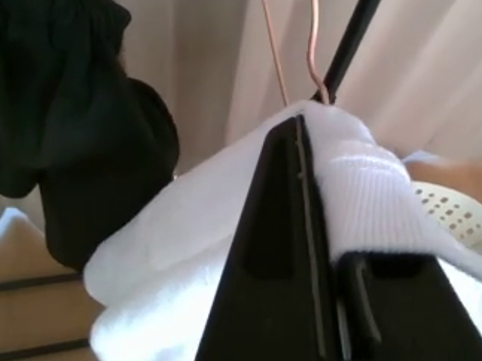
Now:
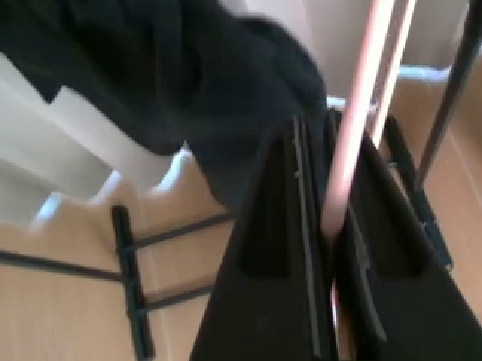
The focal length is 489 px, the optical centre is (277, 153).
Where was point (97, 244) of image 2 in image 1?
out of view
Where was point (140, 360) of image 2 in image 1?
out of view
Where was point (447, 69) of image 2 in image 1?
hidden
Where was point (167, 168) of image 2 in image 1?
out of view
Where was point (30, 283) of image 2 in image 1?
out of view
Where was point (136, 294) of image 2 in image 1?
out of view
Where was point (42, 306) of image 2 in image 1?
out of view
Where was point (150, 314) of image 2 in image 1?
out of view
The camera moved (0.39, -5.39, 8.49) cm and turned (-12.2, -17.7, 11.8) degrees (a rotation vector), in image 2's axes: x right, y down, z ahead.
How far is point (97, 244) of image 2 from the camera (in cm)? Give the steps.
Same point in image 1: out of view, so can't triangulate
Depth by eye ≈ 132.6 cm
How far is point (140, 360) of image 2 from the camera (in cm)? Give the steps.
Same point in image 1: out of view, so can't triangulate
Depth by eye ≈ 118.0 cm
